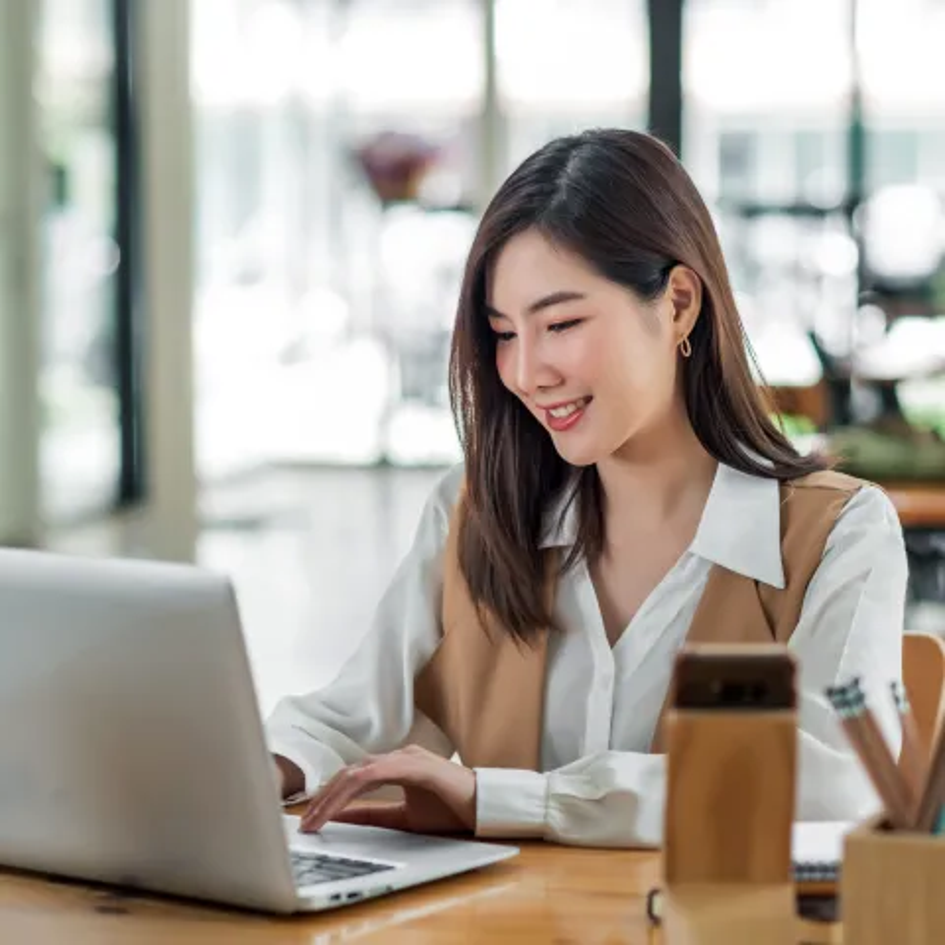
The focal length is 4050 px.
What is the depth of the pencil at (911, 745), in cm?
294.8
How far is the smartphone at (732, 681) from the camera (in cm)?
287.1
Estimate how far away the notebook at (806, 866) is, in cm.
313.1
